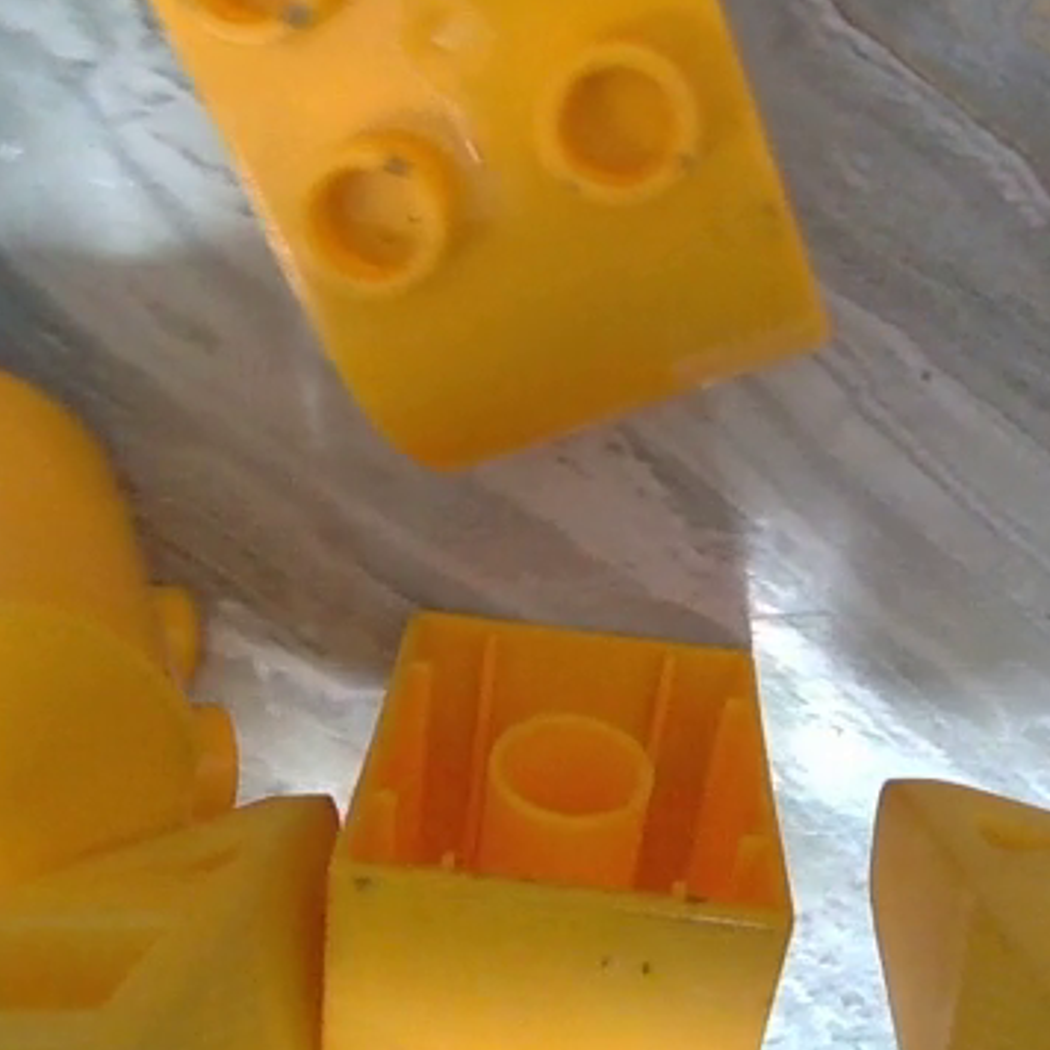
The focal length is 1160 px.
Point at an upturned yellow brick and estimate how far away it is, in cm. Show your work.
Pixel: (561, 877)
Opposite edges: (337, 864), (783, 864)
Size in the image = 783 - 337 = 446 px
True size ~ 3.0 cm
Distance = focal length * true size / size in the image = 1160 * 3.0 / 446 = 7.8 cm
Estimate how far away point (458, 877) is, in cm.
7.6
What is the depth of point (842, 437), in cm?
9.7
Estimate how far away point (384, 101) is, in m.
0.069
